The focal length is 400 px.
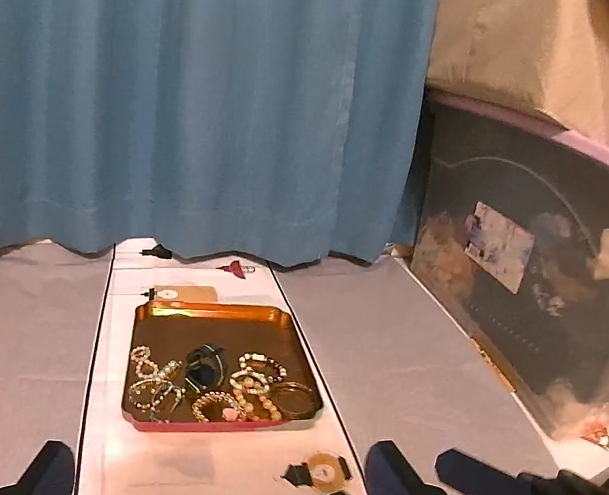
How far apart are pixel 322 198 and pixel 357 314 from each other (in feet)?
0.75

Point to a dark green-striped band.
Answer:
(206, 365)

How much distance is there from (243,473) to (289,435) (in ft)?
0.27

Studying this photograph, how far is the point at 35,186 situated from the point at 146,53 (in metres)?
0.34

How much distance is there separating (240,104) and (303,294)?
14.67 inches

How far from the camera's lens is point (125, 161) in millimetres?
711

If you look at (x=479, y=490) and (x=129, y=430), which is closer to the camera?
(x=479, y=490)

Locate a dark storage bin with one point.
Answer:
[566,308]

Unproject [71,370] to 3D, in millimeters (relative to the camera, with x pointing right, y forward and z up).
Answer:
(-311, 453, -158)

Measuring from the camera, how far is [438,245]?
871 mm

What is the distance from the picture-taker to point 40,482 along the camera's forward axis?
71mm

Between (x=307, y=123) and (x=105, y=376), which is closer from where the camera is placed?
(x=105, y=376)

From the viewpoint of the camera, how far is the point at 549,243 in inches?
22.25

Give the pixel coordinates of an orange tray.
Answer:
(214, 308)

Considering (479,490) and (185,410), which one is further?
(185,410)

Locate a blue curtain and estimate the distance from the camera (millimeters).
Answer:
(124, 88), 648 millimeters

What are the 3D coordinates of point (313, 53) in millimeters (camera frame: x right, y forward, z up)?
(31, 646, 340)

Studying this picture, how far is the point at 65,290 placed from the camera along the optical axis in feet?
2.02

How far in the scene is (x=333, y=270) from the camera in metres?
0.89

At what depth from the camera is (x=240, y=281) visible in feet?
2.49

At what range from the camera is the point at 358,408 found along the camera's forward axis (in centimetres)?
51.1
